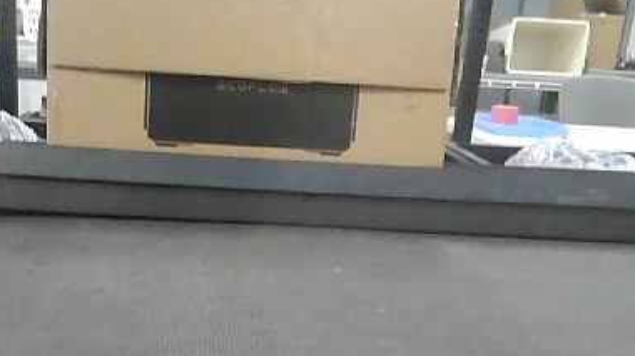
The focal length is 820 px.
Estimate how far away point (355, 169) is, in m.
0.946
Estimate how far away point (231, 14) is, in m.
0.938
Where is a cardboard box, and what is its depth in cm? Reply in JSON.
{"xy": [181, 52], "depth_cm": 94.7}
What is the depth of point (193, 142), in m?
0.973
